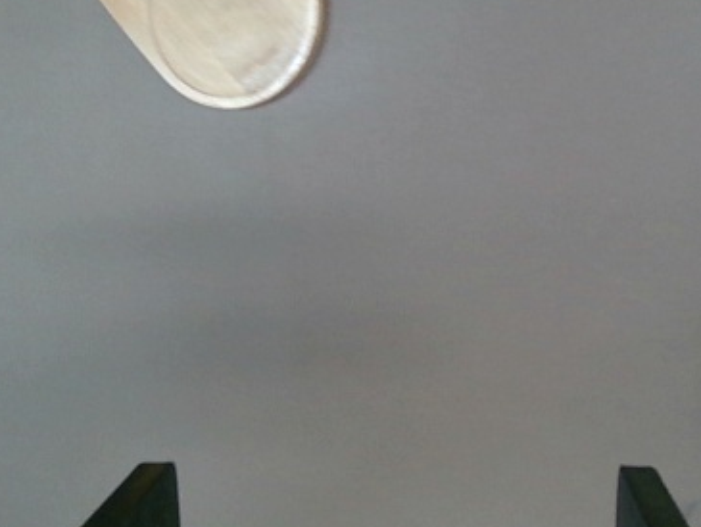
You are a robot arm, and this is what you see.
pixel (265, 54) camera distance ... 511 millimetres
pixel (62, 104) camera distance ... 588 millimetres
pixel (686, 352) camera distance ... 465 millimetres
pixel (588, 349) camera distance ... 487 millimetres
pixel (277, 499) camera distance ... 596 millimetres
